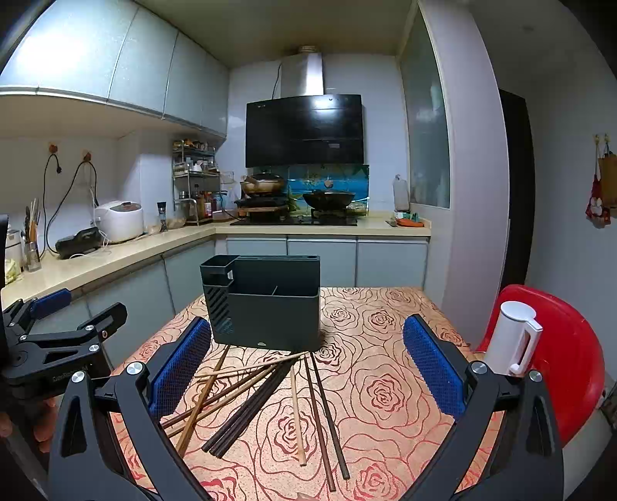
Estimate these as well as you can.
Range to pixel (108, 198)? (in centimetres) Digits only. 105.1
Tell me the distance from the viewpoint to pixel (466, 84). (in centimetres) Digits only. 65.1
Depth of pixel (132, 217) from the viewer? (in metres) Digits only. 0.965
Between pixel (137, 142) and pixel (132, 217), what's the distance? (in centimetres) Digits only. 49.3
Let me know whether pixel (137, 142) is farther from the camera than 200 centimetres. no
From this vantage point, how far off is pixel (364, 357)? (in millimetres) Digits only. 383
